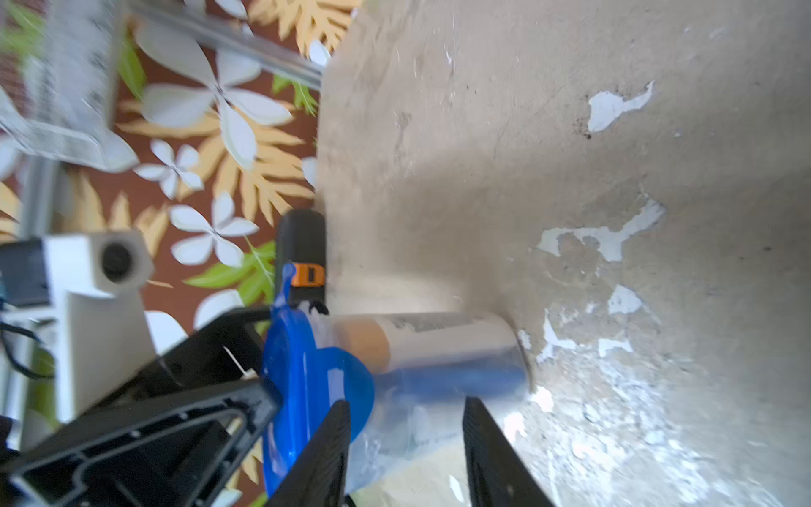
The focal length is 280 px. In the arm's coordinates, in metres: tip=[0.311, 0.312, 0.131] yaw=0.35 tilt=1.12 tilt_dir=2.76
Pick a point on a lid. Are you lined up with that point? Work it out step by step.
Lid: pixel (317, 377)
Spot straight below the gripper: (588, 373)
Gap right in the picture ≈ -0.037 m
Gap up in the picture ≈ 0.006 m
Picture right, in the arm's axes = (cos(yaw), sin(yaw)) = (cos(0.35), sin(0.35)) = (0.939, 0.343)
Picture up, in the arm's axes = (-sin(yaw), cos(yaw)) = (-0.343, 0.939)
Move = gap right × picture right + gap up × picture up = -0.037 × (0.939, 0.343) + 0.006 × (-0.343, 0.939) = (-0.037, -0.007) m
Target = tip + move = (0.311, 0.312) + (-0.037, -0.007) = (0.274, 0.305) m
Length of the move = √((-0.037)² + (-0.007)²) = 0.038 m
Lined up (within 0.02 m)? 0.038 ≥ 0.02, so no
